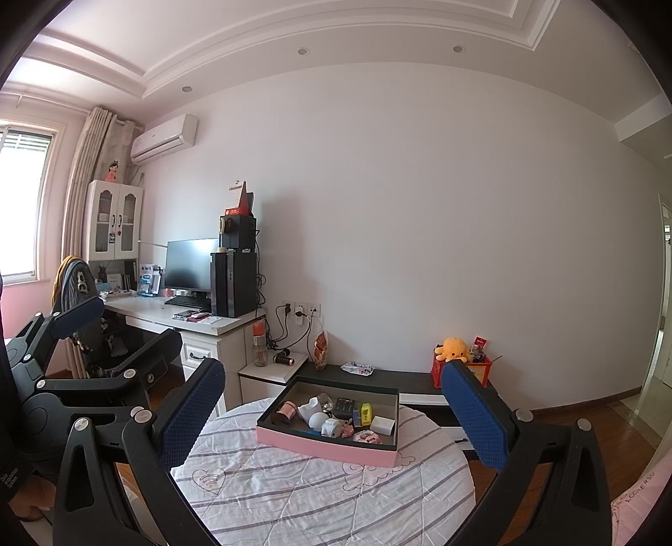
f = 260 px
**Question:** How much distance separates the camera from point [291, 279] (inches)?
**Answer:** 64.7 inches

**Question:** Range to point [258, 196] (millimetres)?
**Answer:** 1656 millimetres

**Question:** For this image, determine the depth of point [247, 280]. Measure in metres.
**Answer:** 1.505 metres

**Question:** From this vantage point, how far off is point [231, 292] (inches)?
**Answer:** 53.9 inches

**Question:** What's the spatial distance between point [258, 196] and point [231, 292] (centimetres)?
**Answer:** 71.5 centimetres

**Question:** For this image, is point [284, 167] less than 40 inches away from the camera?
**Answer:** no

